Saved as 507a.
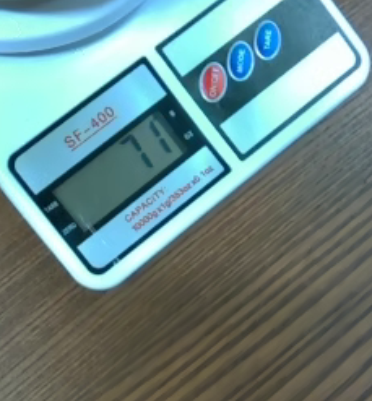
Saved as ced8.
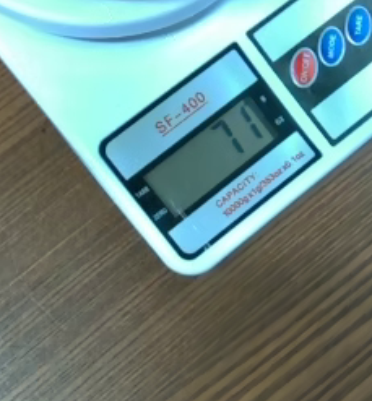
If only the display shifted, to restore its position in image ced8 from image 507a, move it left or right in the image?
right

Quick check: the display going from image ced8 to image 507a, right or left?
left

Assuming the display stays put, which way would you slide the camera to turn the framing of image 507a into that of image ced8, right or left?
left

